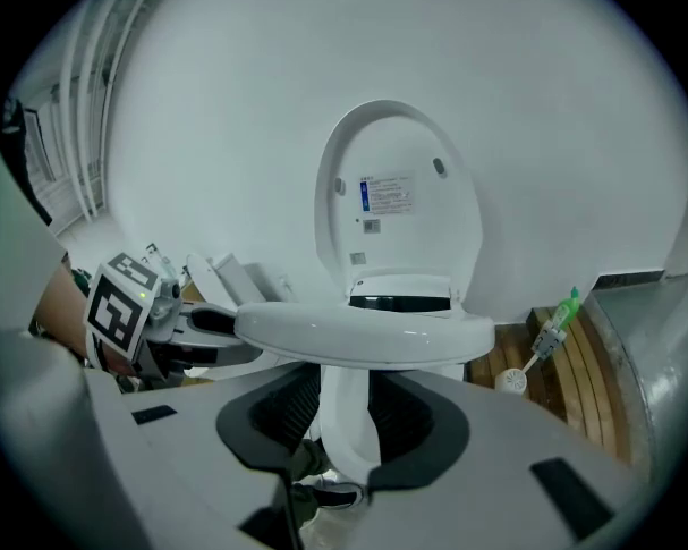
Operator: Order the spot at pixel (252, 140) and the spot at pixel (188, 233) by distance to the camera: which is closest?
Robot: spot at pixel (252, 140)
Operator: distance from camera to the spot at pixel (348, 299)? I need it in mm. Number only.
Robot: 594
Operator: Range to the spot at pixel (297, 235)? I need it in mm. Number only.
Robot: 700
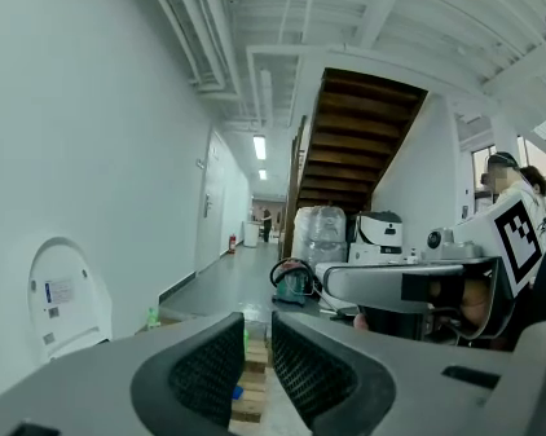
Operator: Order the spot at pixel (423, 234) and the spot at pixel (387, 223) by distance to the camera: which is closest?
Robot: spot at pixel (423, 234)
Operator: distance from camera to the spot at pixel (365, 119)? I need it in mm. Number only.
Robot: 2579
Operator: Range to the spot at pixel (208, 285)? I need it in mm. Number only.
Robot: 2539
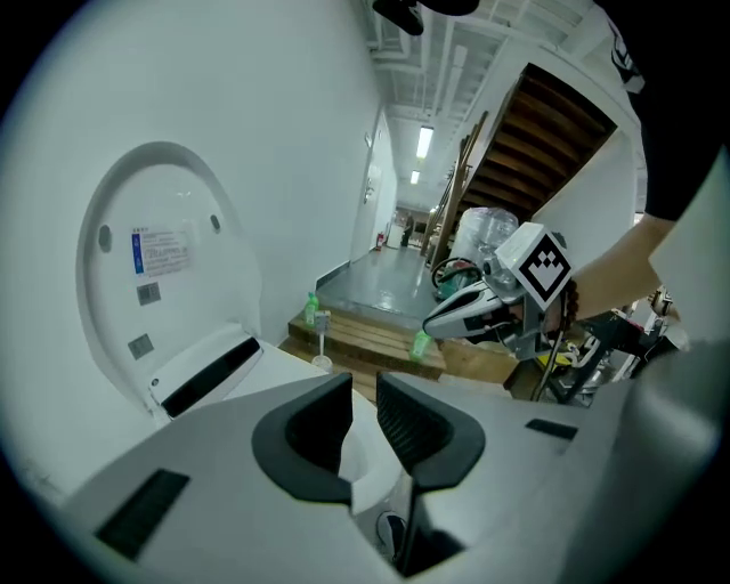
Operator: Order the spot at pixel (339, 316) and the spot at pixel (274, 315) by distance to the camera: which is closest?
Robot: spot at pixel (274, 315)
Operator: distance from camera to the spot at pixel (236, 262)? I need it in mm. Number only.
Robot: 442
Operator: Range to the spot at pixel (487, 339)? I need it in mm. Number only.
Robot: 192
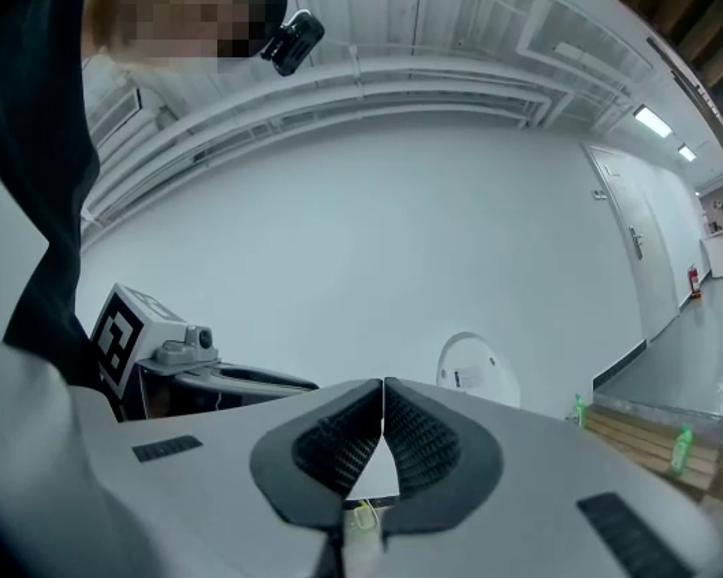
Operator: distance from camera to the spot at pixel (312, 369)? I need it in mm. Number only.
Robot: 1120
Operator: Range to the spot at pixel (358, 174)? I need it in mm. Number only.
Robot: 1304
